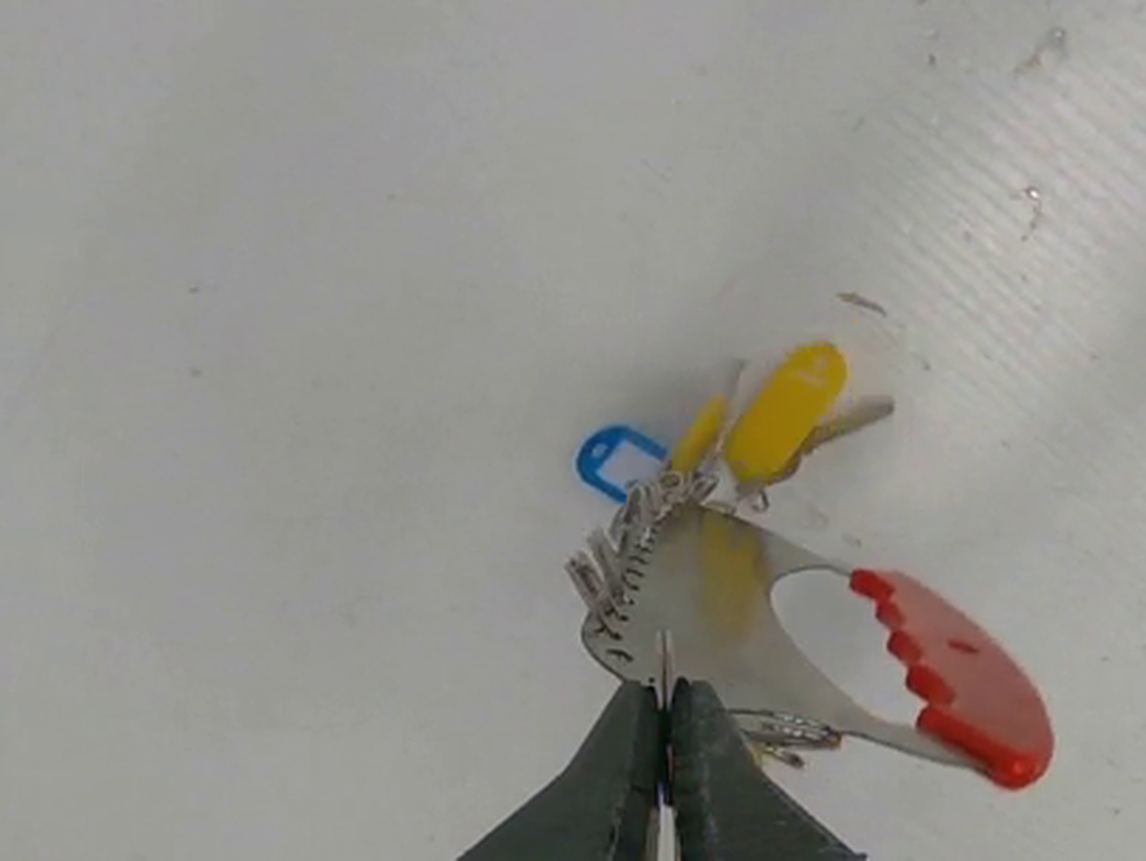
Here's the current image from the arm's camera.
A ruler laid along the yellow key located at (x=774, y=424) would read about 4.9 centimetres.
The yellow key located at (x=774, y=424) measures 2.0 centimetres across.
The camera depth at the yellow key located at (x=774, y=424) is 33.2 centimetres.
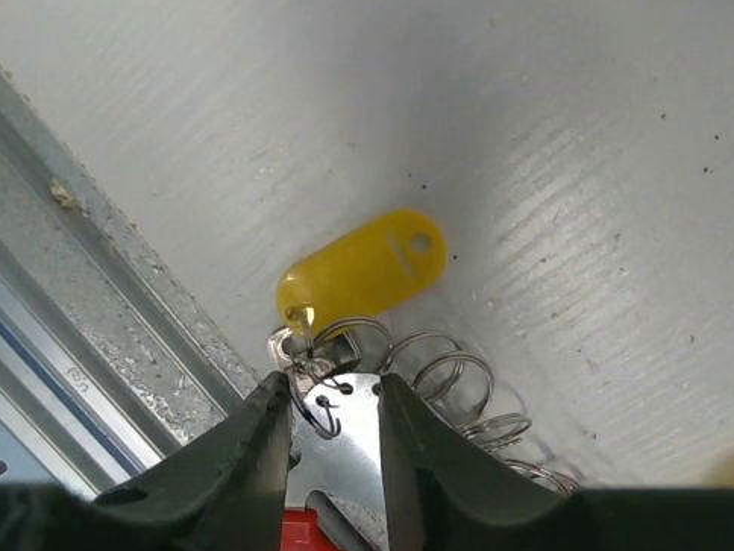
The camera depth at the yellow key located at (x=387, y=260) is 15.4 centimetres.
